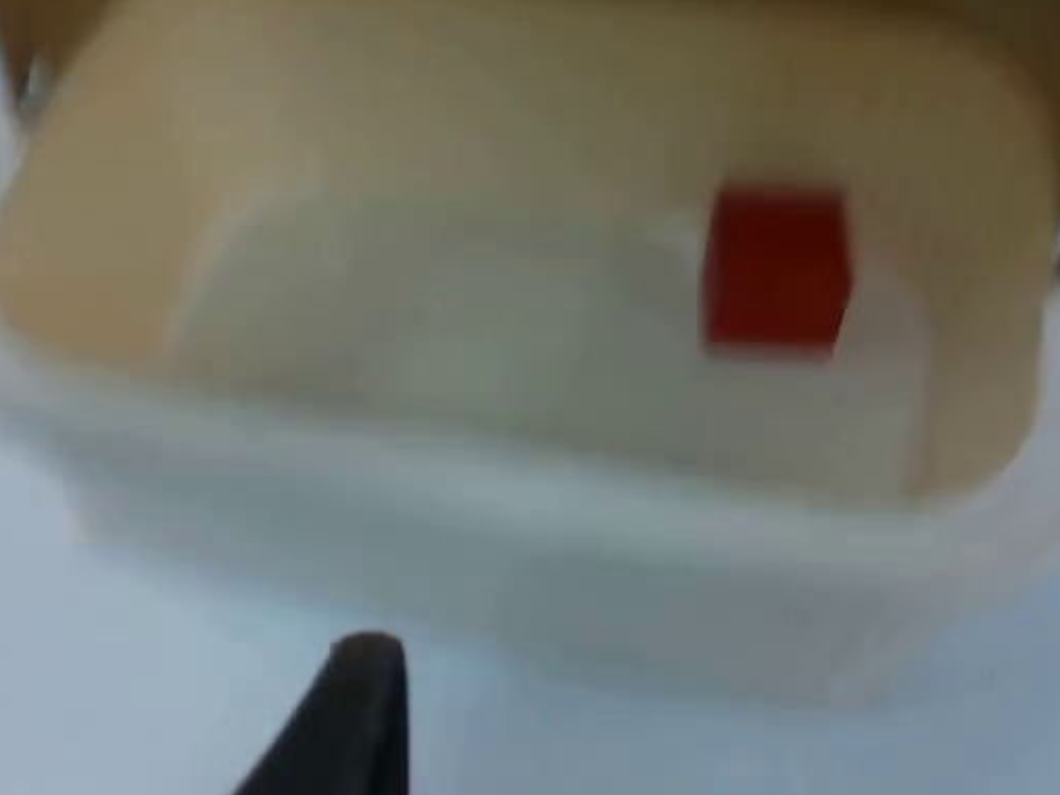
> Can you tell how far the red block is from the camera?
47.4 centimeters
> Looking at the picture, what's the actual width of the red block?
5.3 centimeters
